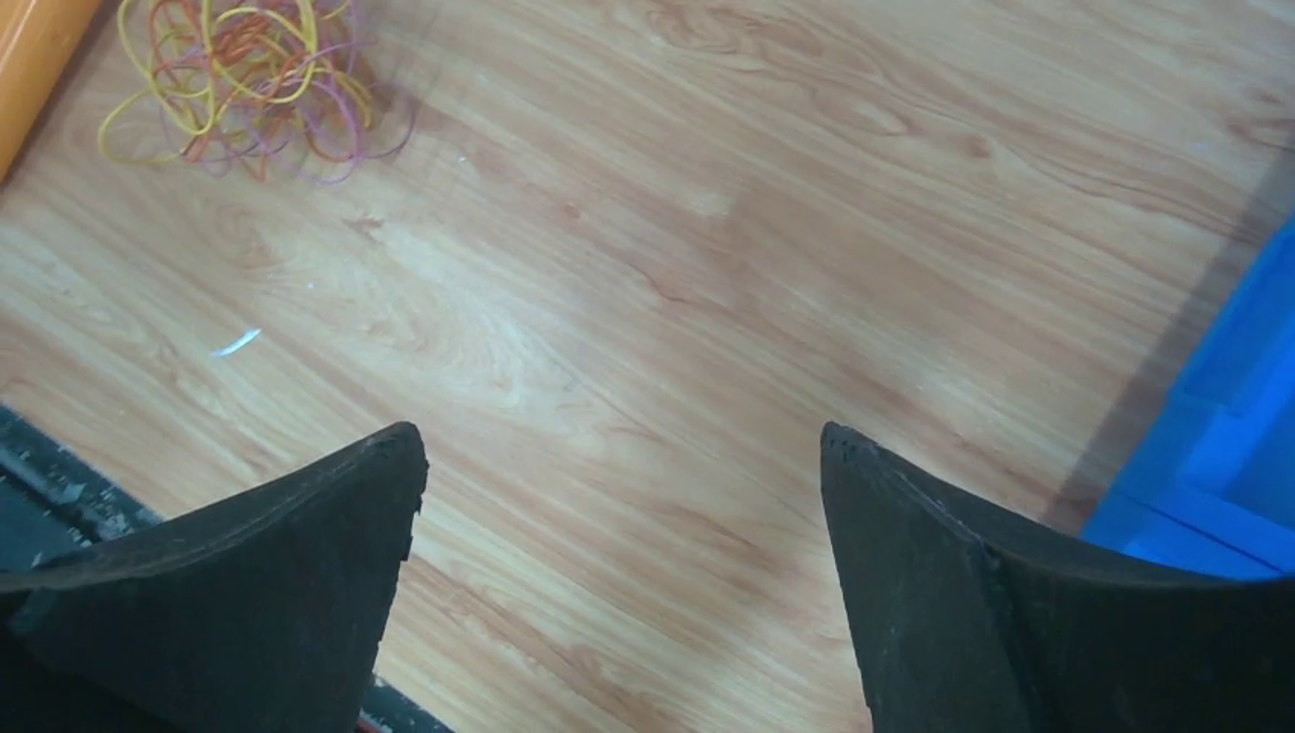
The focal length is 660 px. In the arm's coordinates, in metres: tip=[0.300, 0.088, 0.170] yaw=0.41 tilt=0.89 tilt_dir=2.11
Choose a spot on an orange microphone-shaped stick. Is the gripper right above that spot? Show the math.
Orange microphone-shaped stick: pixel (34, 41)
Where the gripper would land: (689, 401)
Offset right in the image ~ -0.342 m
Offset up in the image ~ 0.190 m
Image right, in the arm's axes = (cos(yaw), sin(yaw)) = (cos(0.41), sin(0.41)) = (0.917, 0.399)
Image up, in the arm's axes = (-sin(yaw), cos(yaw)) = (-0.399, 0.917)
Move = offset right * image right + offset up * image up = -0.342 * (0.917, 0.399) + 0.190 * (-0.399, 0.917) = (-0.389, 0.038) m
New position = tip + move = (0.300, 0.088) + (-0.389, 0.038) = (-0.089, 0.126) m
Length of the move = sqrt((-0.389)**2 + 0.038**2) = 0.391 m
Lined up (within 0.02 m)? 0.391 >= 0.02, so no
